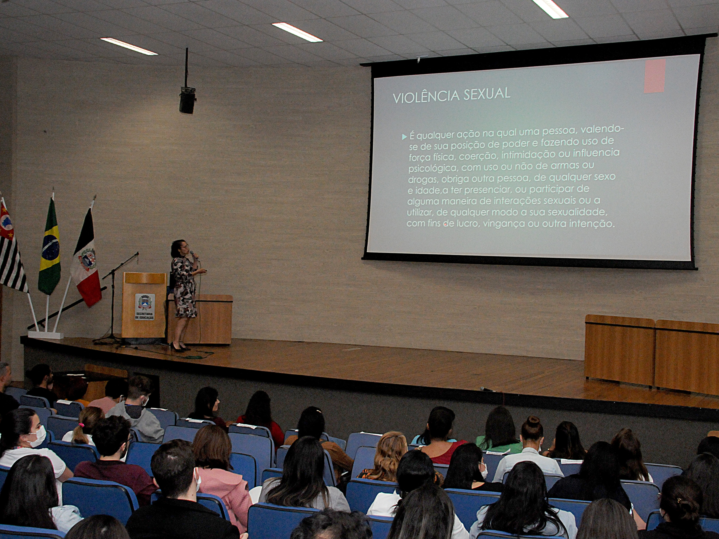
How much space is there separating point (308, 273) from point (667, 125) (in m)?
5.04

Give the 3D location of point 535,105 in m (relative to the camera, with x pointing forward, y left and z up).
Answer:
(8.70, -2.22, 2.06)

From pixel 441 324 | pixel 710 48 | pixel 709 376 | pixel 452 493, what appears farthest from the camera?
pixel 441 324

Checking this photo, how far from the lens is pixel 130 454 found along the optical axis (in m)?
3.77

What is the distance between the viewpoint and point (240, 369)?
729 centimetres

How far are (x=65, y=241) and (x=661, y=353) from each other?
27.4ft

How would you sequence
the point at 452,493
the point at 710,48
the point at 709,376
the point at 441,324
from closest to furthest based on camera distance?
the point at 452,493 → the point at 709,376 → the point at 710,48 → the point at 441,324

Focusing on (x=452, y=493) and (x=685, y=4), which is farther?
(x=685, y=4)

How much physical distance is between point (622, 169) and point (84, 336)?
7876 millimetres

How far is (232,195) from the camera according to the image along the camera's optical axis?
1021 centimetres

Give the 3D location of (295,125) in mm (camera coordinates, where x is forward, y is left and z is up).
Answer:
(10047, 924, 2091)

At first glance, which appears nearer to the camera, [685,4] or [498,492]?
[498,492]

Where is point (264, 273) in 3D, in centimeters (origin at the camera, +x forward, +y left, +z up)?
(1013, 139, -5)

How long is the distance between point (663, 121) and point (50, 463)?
770cm

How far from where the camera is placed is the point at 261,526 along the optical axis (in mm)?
2590

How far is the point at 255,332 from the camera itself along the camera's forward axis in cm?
1015

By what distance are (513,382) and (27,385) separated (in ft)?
21.3

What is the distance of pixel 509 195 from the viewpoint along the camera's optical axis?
8.81 metres

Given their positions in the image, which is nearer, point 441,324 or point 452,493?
point 452,493

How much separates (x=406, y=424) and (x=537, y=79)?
4766 mm

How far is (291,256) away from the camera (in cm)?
1006

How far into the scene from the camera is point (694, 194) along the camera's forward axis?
26.3ft

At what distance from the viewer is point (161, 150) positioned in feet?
34.0
